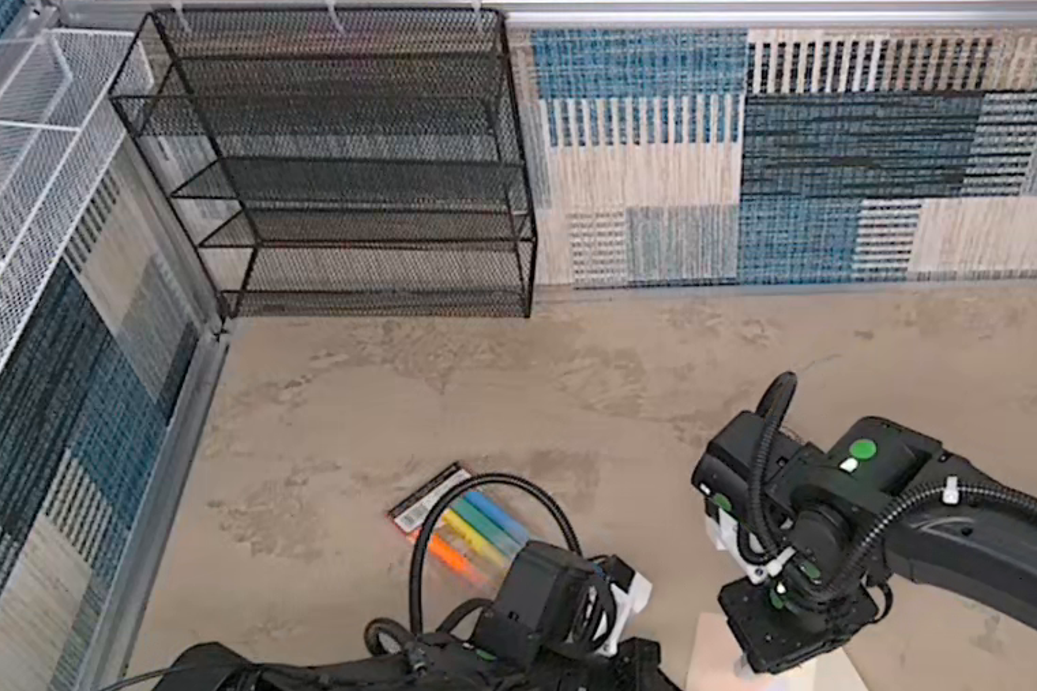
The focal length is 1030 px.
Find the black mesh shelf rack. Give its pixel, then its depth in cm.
(319, 161), 111.2 cm
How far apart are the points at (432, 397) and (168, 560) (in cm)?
30.7
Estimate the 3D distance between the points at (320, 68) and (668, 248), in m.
0.422
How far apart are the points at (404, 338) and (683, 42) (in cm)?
45.9
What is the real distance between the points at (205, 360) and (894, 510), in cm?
96.0
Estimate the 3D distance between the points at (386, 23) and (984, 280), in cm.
74.3
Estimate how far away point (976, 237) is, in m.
1.217
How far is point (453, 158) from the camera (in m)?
1.118
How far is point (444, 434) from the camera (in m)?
1.117
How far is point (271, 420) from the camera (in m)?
1.121
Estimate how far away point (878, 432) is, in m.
0.605
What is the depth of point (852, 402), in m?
1.131
